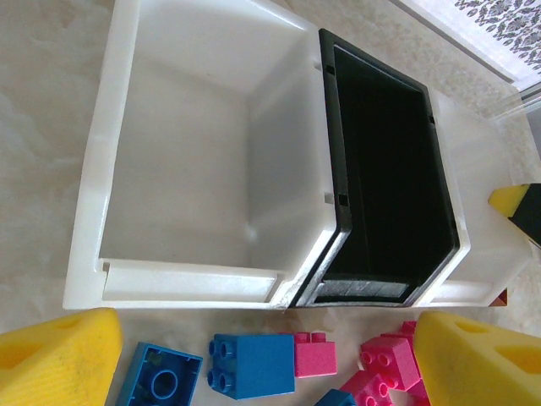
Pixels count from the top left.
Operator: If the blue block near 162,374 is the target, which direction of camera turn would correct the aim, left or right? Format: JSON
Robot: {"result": "left"}
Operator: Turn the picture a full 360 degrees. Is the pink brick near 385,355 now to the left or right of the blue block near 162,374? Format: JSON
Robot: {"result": "right"}
